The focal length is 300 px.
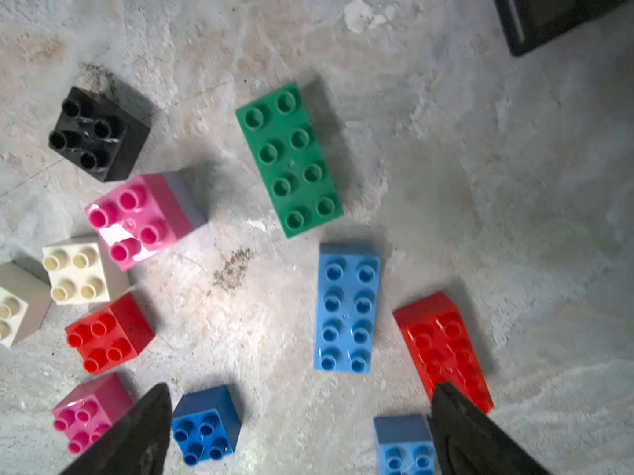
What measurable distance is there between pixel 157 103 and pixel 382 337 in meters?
0.18

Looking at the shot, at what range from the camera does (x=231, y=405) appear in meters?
0.19

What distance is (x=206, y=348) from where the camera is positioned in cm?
18.4

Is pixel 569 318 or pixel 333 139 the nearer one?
pixel 333 139

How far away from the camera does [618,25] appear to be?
0.497 feet

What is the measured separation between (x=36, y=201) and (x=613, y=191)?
32.0 cm

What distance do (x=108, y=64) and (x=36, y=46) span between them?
0.04 m

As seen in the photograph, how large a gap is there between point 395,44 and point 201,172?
116 millimetres

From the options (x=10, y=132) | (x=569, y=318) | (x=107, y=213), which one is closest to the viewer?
(x=107, y=213)

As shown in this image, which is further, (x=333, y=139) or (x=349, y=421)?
(x=349, y=421)

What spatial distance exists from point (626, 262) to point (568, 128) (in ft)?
0.27

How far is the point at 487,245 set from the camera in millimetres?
174

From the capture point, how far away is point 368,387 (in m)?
0.19

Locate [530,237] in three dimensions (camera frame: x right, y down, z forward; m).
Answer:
(0.118, 0.000, 0.174)

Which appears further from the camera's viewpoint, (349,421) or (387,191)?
(349,421)

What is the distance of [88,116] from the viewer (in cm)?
13.2

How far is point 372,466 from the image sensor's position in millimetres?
205

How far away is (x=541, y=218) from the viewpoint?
0.17m

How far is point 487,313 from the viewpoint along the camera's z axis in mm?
182

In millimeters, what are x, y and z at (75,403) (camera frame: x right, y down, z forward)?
(-143, 92, 167)

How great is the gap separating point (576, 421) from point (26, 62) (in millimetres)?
370

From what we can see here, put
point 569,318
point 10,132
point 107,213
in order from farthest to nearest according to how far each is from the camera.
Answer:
point 569,318
point 10,132
point 107,213

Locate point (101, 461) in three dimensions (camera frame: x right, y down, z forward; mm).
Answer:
(-48, 46, 63)
